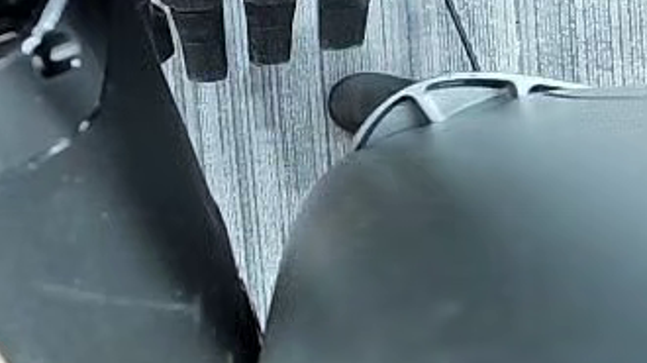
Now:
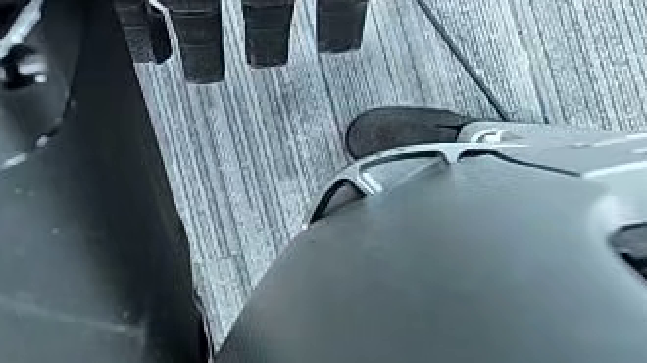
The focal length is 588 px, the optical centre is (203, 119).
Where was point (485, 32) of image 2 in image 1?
[484, 17]
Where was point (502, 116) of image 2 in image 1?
hidden
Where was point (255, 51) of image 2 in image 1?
on the gripper
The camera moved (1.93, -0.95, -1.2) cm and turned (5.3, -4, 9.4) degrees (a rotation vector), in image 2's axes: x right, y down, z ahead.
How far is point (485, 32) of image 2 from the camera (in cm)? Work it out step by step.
Match in image 1: (484, 17)
Lens distortion: small
With the camera's turn undone = (484, 17) rotated by (-5.3, 4, -9.4) degrees = (514, 21)
Disparity in x = 514 - 485 = 29 px
Pixels from centre = 514 - 203 = 311 px
Depth = (focal length × move right - pixels from centre × move ahead) / disparity = (588 × 1.93 - 311 × (-1.2)) / 29 = (1134.84 - (-373.2)) / 29 = 1508.04 / 29 = 52.0 cm
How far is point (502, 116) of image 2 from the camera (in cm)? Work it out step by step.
Match in image 1: hidden, so can't triangulate
Depth ≈ 51.8 cm
